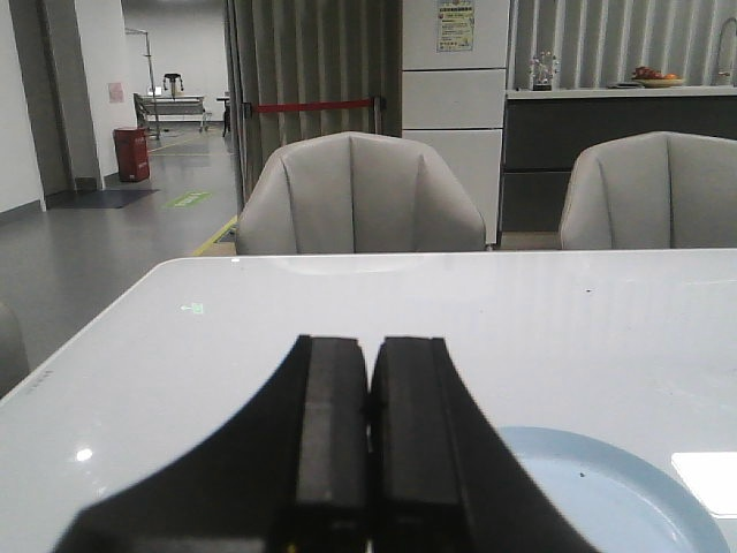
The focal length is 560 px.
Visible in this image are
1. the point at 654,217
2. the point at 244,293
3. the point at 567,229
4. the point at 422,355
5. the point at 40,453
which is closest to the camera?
the point at 422,355

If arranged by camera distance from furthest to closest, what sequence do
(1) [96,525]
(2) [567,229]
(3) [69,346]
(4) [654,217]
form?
(4) [654,217] > (2) [567,229] > (3) [69,346] > (1) [96,525]

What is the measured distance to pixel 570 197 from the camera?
104.6cm

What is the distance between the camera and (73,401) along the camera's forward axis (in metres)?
0.51

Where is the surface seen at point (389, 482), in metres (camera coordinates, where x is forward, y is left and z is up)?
(0.074, -0.003, -0.030)

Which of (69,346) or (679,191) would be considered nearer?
(69,346)

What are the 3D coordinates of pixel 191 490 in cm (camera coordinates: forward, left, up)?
(6.8, 2.1, -2.9)

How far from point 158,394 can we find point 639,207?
90.9cm

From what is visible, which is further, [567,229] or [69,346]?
[567,229]

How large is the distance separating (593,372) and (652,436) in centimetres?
10.2

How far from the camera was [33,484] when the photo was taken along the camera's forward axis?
405mm

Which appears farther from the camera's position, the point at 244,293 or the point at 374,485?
the point at 244,293

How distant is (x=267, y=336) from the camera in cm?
63.7

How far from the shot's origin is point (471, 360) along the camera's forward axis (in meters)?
0.57

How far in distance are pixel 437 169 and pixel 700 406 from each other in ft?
2.44

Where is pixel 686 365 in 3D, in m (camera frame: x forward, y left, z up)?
(0.550, -0.307, -0.111)

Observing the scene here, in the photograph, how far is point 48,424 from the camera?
478 millimetres

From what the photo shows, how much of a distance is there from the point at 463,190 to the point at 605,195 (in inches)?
10.25

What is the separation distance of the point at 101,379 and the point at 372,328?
28.3 cm

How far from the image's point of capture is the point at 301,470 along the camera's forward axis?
75 millimetres

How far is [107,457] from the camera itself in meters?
0.43

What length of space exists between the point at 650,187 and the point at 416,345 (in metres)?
1.10

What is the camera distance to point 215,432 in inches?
3.21
